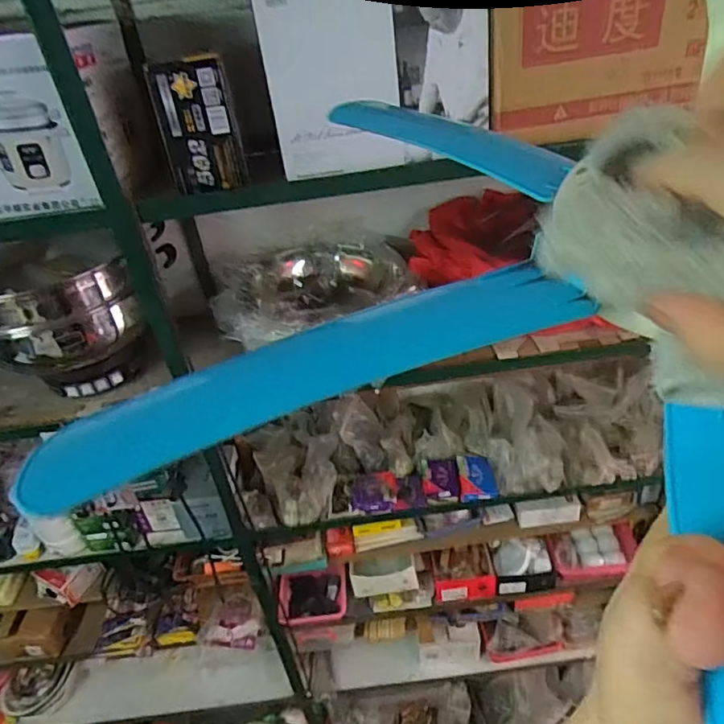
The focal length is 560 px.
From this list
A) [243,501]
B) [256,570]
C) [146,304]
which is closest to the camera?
[146,304]

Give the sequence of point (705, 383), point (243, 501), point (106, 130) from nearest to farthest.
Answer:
1. point (705, 383)
2. point (106, 130)
3. point (243, 501)

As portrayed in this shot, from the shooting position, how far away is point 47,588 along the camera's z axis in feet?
5.166

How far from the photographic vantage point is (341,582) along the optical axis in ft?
5.223

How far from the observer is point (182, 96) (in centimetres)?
89.7

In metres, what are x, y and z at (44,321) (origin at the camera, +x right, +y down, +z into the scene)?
(-0.617, -0.079, 1.093)

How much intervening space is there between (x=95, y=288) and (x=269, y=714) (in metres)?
1.721

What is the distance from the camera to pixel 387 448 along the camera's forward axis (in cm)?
137.8

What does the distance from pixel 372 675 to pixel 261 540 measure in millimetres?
659

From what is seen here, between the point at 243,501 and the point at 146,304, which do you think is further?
the point at 243,501

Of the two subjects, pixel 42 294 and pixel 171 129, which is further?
pixel 42 294

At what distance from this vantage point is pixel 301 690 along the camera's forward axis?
183.4 cm

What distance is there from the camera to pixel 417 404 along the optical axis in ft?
4.995

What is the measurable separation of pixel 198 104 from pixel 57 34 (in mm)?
208

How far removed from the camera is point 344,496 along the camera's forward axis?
138.1cm

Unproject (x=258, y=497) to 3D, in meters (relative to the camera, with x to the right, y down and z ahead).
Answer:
(-0.243, 0.318, 1.319)

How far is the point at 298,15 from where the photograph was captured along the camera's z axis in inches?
32.41

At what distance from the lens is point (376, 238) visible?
4.377ft

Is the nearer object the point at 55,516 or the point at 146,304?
the point at 146,304

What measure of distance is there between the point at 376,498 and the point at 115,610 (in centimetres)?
85.7

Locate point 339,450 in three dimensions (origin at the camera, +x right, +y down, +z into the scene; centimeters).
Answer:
(-5.5, 22.2, 140.3)

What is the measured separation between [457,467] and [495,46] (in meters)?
0.896

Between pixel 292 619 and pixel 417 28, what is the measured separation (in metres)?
1.441
